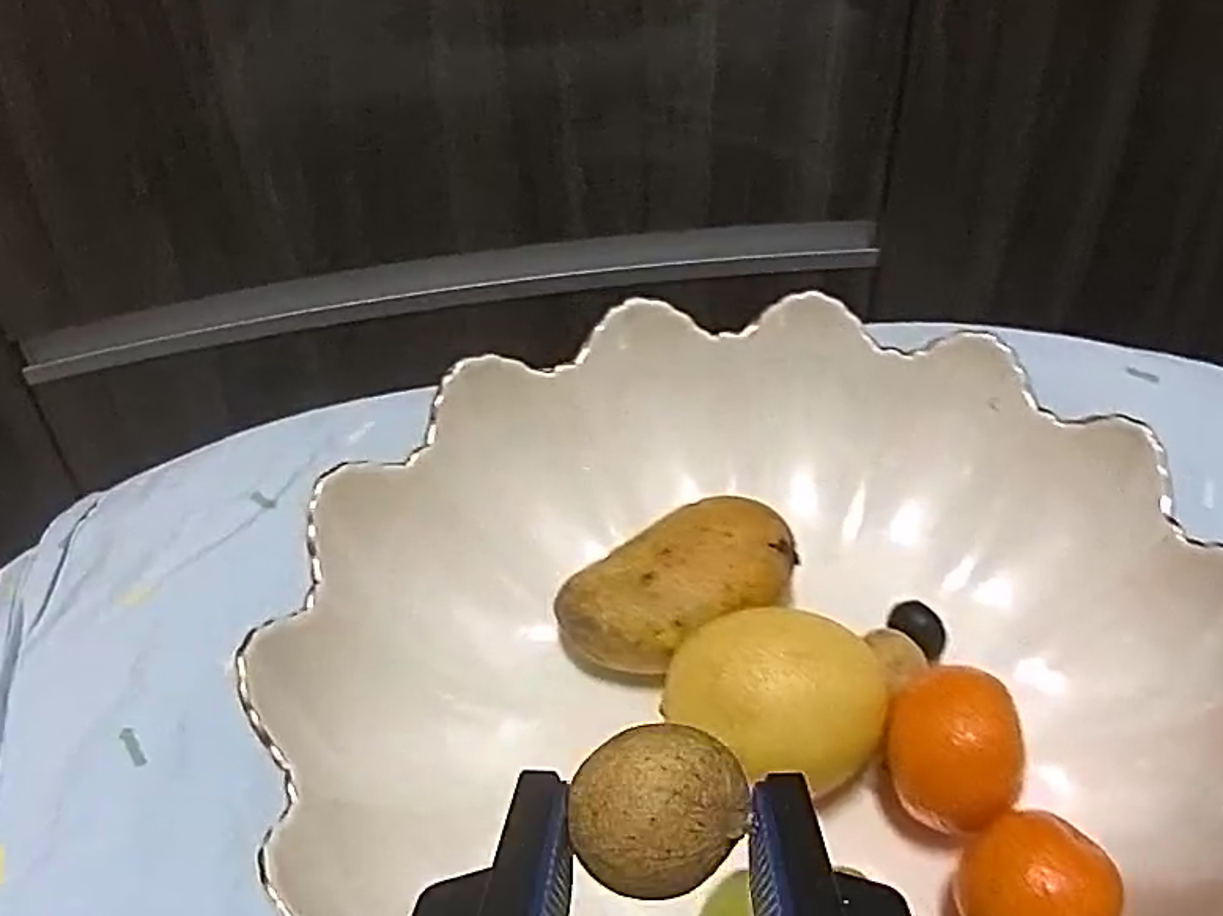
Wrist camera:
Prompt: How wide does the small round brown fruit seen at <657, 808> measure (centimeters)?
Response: That'd be about 2.2 cm.

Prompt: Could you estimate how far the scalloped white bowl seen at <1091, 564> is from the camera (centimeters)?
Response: That's 29.4 cm.

